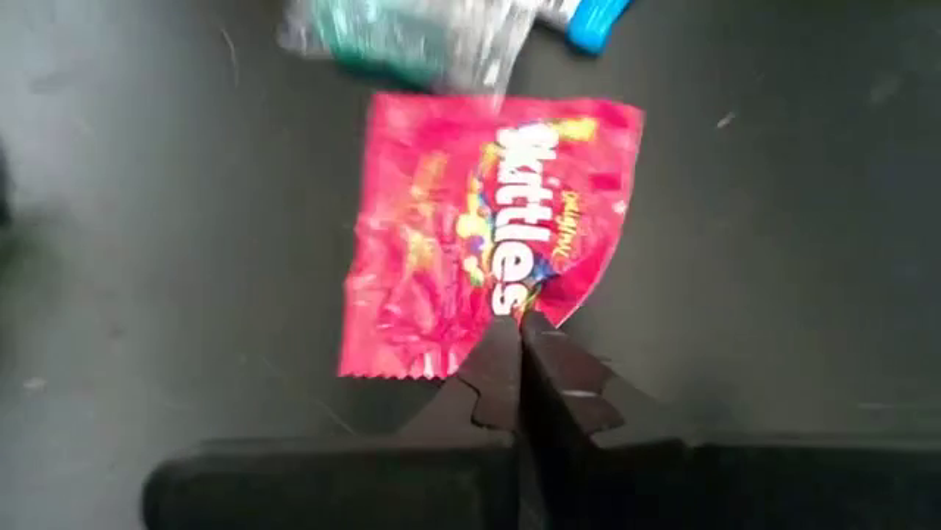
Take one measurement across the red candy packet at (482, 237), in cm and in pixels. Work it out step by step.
True size ≈ 7.2 cm
Edge pixels: (355, 229), (615, 247)
Size in the image = √((615 - 355)² + (247 - 229)²) = 261 px
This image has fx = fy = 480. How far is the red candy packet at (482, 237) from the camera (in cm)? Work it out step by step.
Distance from the camera = focal length · true size / size in the image = 480 · 7.2 / 261 = 13.2 cm
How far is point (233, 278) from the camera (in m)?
0.140
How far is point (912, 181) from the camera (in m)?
0.128
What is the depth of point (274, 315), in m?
0.137
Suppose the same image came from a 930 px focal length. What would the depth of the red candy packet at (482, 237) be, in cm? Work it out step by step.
Distance from the camera = focal length · true size / size in the image = 930 · 7.2 / 261 = 25.7 cm
